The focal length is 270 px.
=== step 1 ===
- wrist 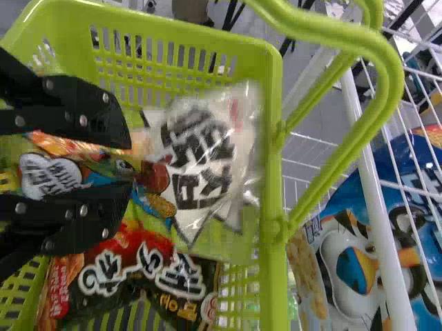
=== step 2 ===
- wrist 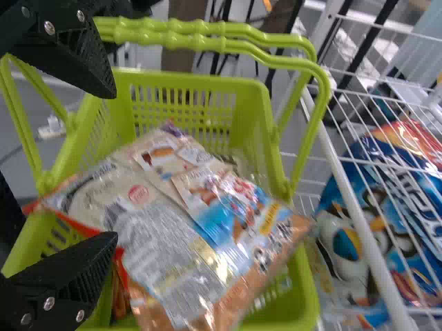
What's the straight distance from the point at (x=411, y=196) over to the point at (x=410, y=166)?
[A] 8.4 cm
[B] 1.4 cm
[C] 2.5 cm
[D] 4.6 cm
[D] 4.6 cm
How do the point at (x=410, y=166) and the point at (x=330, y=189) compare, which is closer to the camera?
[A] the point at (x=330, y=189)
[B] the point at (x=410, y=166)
[B] the point at (x=410, y=166)
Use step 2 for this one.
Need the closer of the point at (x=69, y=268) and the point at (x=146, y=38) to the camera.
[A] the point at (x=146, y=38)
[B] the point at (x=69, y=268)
[B] the point at (x=69, y=268)
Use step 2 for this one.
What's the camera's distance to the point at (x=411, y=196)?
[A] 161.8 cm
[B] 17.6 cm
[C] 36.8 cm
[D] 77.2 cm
[C] 36.8 cm
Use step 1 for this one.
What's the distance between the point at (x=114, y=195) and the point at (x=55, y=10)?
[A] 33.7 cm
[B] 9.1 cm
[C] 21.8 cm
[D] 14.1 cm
[C] 21.8 cm
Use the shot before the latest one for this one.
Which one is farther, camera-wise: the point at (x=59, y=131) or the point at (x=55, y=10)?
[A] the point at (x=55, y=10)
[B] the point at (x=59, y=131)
[A] the point at (x=55, y=10)
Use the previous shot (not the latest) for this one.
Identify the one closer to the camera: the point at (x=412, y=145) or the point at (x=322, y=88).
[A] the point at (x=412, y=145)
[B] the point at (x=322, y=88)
[B] the point at (x=322, y=88)
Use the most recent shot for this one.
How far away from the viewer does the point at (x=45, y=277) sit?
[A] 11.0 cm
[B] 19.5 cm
[A] 11.0 cm
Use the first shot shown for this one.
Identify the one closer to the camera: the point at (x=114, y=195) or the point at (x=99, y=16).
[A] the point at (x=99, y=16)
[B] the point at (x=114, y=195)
[B] the point at (x=114, y=195)
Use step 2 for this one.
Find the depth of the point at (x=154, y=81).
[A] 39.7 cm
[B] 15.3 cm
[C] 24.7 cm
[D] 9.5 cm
[A] 39.7 cm
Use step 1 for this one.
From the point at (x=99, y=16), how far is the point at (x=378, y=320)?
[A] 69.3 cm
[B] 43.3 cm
[B] 43.3 cm
